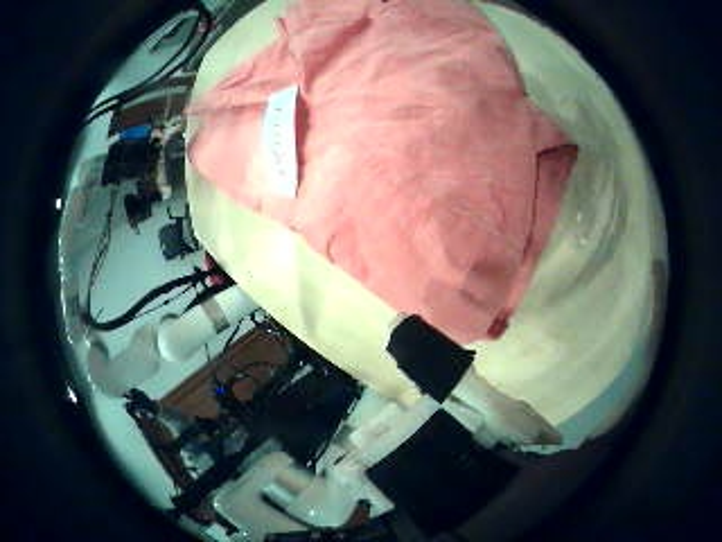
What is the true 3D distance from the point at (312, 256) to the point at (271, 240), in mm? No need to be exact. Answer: 84 mm
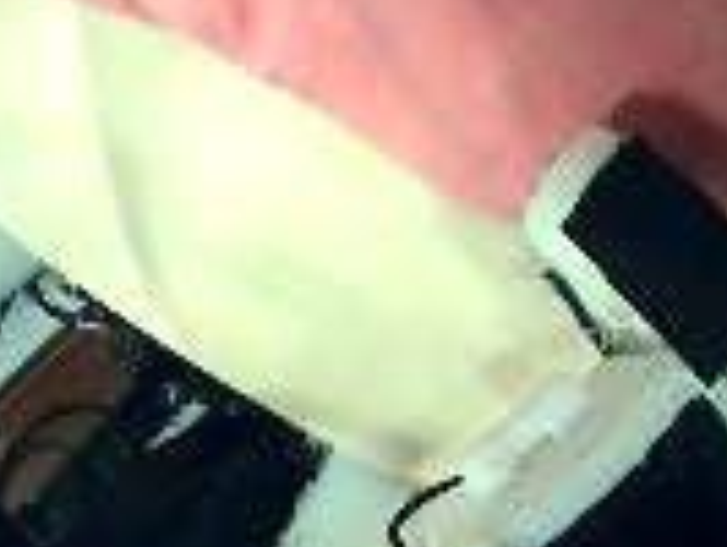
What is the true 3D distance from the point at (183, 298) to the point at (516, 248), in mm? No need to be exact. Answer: 183 mm
